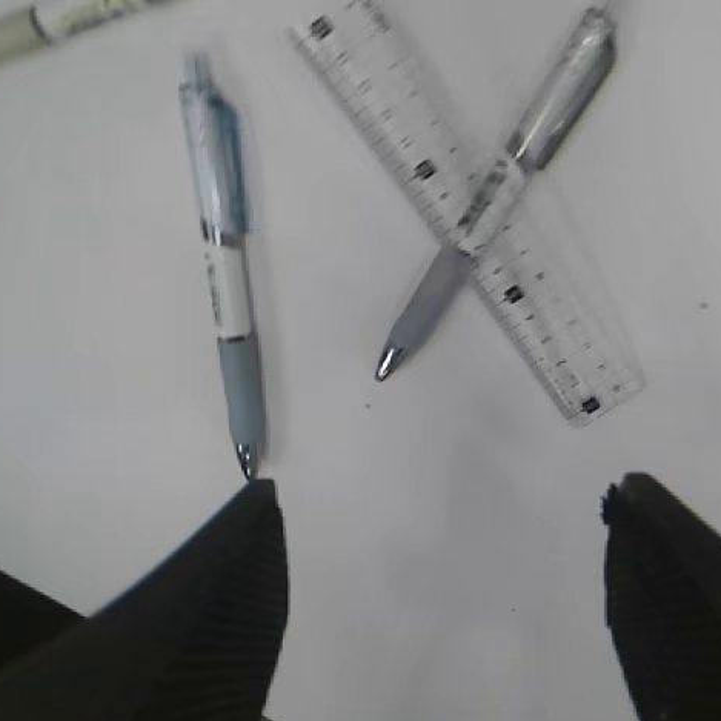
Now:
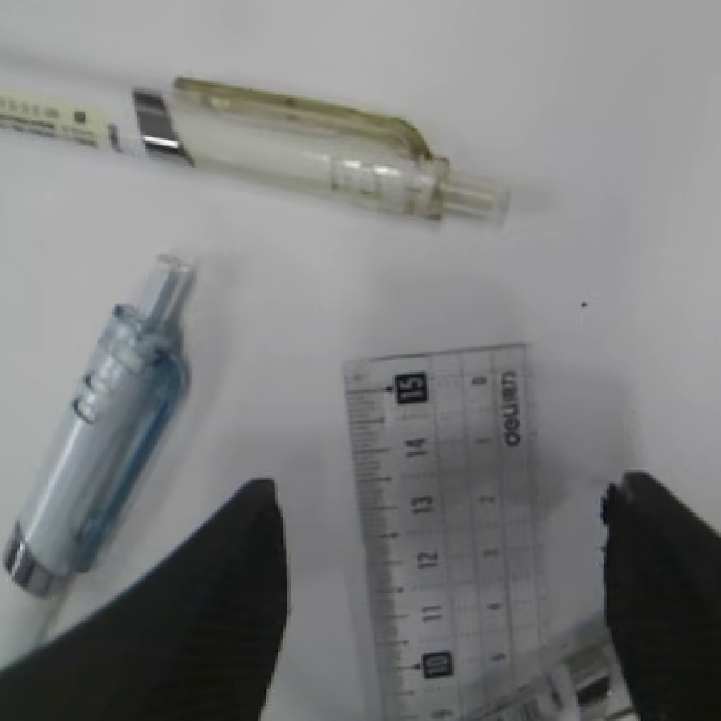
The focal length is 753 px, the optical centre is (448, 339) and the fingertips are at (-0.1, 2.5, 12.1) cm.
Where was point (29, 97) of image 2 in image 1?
out of view
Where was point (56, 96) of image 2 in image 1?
out of view
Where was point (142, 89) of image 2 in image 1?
out of view
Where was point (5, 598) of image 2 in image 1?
[217, 257]
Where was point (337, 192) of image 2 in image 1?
out of view
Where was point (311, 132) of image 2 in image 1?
out of view
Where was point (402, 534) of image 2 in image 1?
[365, 107]
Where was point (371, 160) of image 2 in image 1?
out of view
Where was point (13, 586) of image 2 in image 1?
[217, 249]
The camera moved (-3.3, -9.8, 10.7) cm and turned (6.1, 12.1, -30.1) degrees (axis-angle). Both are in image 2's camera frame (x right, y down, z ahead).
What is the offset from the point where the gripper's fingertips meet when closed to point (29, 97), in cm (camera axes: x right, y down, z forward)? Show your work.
Same point in image 1: out of view, so can't triangulate
Depth ~ 12.4 cm
Right of the camera = (x - centre x) * depth / focal length = (29 - 448) * 12.4 / 753 = -6.9 cm
Down from the camera = (y - centre y) * depth / focal length = (97 - 339) * 12.4 / 753 = -4.0 cm
From the fingertips = (right, down, depth) - fingertips = (-6.9, -4.0, 12.4) - (-0.1, 2.5, 12.1) = (-6.8, -6.5, 0.3) cm
Would the fingertips close on that exact spot? no
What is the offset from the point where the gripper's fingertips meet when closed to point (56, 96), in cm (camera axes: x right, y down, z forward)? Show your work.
Same point in image 1: out of view, so can't triangulate
Depth ~ 12.4 cm
Right of the camera = (x - centre x) * depth / focal length = (56 - 448) * 12.4 / 753 = -6.5 cm
Down from the camera = (y - centre y) * depth / focal length = (96 - 339) * 12.4 / 753 = -4.0 cm
From the fingertips = (right, down, depth) - fingertips = (-6.5, -4.0, 12.4) - (-0.1, 2.5, 12.1) = (-6.4, -6.5, 0.3) cm
Would the fingertips close on that exact spot? no
